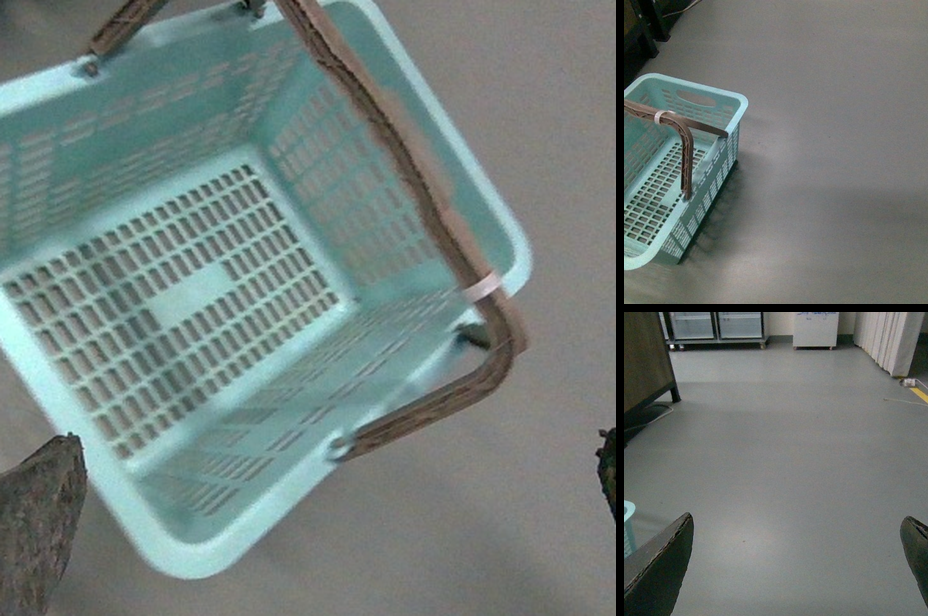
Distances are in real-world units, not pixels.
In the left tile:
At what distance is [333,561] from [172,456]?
6.67 inches

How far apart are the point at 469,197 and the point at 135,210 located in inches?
11.26

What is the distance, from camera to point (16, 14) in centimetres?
49.7

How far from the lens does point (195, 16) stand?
389 millimetres

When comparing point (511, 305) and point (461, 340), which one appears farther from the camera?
point (461, 340)

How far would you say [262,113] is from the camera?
1.936 feet

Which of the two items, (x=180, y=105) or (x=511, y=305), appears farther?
(x=180, y=105)

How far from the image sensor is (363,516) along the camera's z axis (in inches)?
22.20

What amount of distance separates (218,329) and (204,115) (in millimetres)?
184

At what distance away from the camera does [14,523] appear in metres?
0.079

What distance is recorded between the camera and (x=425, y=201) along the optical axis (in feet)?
0.998

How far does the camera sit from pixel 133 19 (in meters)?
0.327

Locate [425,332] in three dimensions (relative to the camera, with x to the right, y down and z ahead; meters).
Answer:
(0.087, 0.018, 0.474)

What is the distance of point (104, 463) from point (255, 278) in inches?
12.33

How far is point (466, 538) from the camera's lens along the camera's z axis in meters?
0.608

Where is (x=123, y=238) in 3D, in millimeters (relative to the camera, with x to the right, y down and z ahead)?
(-161, -61, 540)

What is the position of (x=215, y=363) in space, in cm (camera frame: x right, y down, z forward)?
(-8.2, 5.0, 55.3)

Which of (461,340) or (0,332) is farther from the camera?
(461,340)

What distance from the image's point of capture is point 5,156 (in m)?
0.355

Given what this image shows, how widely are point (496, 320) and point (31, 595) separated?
26.6 cm

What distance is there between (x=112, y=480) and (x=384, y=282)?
1.193ft
